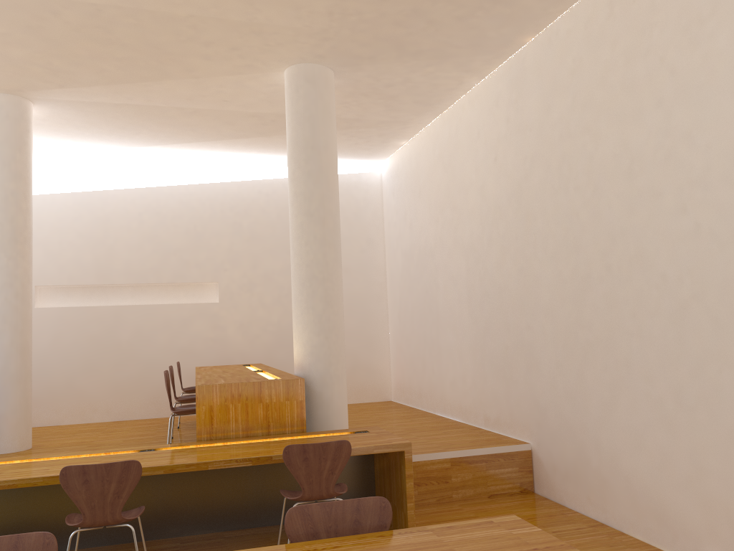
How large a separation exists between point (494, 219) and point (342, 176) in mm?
3540

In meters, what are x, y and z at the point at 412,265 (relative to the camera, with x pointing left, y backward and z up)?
(-0.55, -7.62, 0.12)

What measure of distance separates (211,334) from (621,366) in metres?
5.38

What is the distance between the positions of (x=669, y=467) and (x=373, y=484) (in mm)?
1995

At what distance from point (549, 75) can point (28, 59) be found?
4152 mm

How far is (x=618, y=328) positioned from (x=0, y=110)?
5.60 m

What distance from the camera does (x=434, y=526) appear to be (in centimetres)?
223

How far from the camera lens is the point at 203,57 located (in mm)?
5174

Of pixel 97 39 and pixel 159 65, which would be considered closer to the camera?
pixel 97 39

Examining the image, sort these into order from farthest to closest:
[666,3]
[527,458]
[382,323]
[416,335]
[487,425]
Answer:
[382,323] > [416,335] > [487,425] > [527,458] > [666,3]

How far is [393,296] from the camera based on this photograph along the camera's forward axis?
8379 mm

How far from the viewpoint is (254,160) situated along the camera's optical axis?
27.4 feet

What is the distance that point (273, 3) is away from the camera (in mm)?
4338

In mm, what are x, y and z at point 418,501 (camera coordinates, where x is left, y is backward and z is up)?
(-378, -4691, -1664)

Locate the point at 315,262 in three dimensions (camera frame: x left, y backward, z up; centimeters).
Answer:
(42, -513, 10)

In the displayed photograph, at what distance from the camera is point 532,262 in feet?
16.1

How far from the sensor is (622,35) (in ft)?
12.6

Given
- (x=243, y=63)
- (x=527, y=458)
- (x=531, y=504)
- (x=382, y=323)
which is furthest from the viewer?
(x=382, y=323)

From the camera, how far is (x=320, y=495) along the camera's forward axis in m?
3.55

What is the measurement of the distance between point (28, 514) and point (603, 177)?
4.21 meters

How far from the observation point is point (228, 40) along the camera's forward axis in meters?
4.89

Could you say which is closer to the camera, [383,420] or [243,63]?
[243,63]
